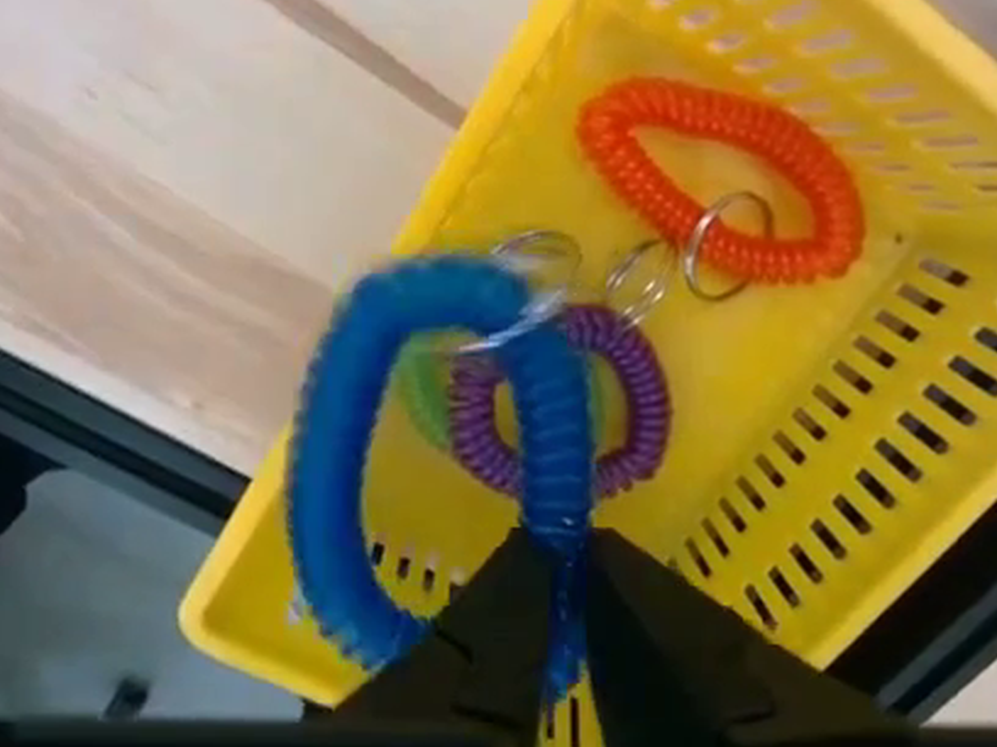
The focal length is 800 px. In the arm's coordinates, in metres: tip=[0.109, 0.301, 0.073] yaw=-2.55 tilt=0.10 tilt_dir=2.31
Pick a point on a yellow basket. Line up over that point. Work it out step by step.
Yellow basket: pixel (883, 386)
Going straight down, the gripper lands at: (530, 352)
Error right in the image ≈ 0.072 m
Error up in the image ≈ 0.000 m
Image right, in the arm's axes = (cos(yaw), sin(yaw)) = (cos(-2.55), sin(-2.55)) = (-0.830, -0.558)
Image up, in the arm's axes = (-sin(yaw), cos(yaw)) = (0.558, -0.830)
Move = error right × image right + error up × image up = 0.072 × (-0.830, -0.558) + 0.000 × (0.558, -0.830) = (-0.060, -0.040) m
New position = tip + move = (0.109, 0.301) + (-0.060, -0.040) = (0.049, 0.261) m
Length of the move = √((-0.060)² + (-0.040)²) = 0.072 m
Lined up before the move (within 0.02 m)? 0.072 ≥ 0.02, so no
